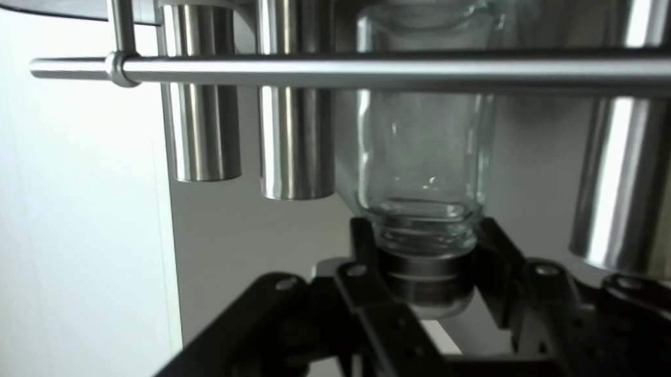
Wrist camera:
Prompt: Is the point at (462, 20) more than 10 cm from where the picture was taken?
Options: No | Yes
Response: Yes

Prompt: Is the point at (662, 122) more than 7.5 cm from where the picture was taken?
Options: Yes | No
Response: Yes

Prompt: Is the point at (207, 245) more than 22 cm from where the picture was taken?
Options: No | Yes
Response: Yes

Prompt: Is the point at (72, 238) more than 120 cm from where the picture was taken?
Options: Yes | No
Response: No

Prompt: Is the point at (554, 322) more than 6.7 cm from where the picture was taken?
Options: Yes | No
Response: Yes

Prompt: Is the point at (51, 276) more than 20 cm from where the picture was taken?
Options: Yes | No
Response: Yes

